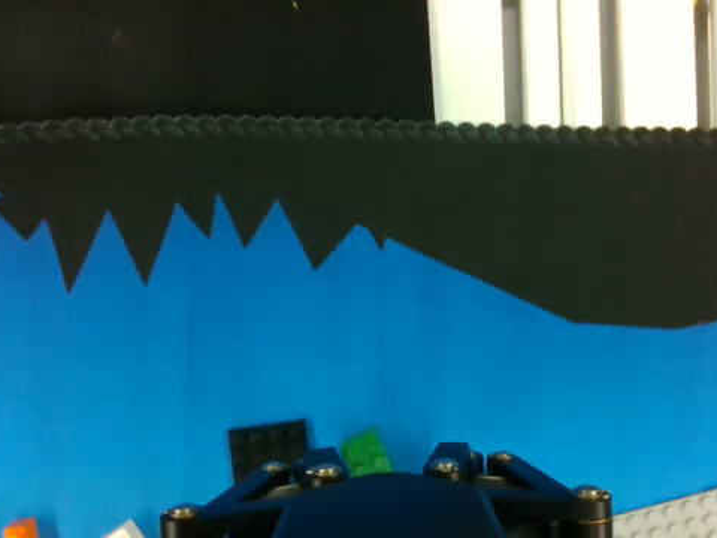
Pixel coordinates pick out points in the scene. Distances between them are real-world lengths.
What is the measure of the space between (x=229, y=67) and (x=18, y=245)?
0.113 meters

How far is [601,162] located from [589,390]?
96mm

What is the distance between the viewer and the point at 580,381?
0.282 meters

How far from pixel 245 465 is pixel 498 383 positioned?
0.111 metres

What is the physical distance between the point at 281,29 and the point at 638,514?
25.3 cm

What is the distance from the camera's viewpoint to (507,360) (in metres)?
0.283

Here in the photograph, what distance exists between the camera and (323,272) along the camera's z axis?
28.3 cm

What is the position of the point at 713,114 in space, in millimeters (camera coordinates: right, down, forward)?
(148, -65, 277)

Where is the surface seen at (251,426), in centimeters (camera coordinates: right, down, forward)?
(-4.5, 6.6, 28.5)

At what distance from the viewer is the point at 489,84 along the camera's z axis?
0.279 metres

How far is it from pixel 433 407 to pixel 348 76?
0.142 metres

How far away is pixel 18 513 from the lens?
0.290 meters

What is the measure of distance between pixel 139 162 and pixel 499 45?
0.156 meters

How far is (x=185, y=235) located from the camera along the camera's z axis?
0.284 metres

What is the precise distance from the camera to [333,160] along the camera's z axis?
28.1 cm

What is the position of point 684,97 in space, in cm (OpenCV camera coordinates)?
(13.6, -7.1, 27.7)

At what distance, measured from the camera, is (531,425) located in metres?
0.283

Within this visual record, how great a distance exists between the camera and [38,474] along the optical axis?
11.39 inches
